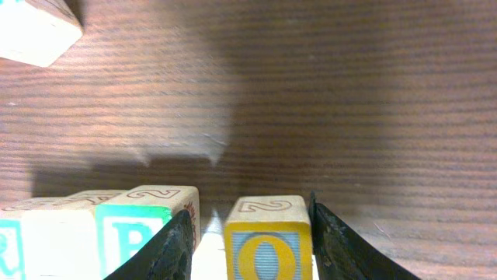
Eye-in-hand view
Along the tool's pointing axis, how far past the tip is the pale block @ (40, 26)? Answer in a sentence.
The remaining forward travel before the fingers are even with the pale block @ (40, 26) is 4.2 cm.
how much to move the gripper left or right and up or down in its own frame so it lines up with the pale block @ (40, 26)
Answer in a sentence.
Aligning the claw with the pale block @ (40, 26) in the end effector's frame takes 8.6 cm to the left and 7.0 cm up.
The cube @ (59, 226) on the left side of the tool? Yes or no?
Yes
